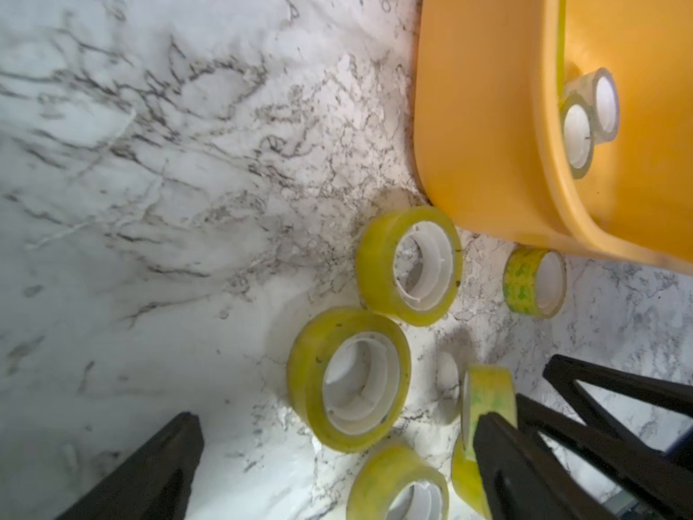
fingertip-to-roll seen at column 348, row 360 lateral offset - Right 7 mm
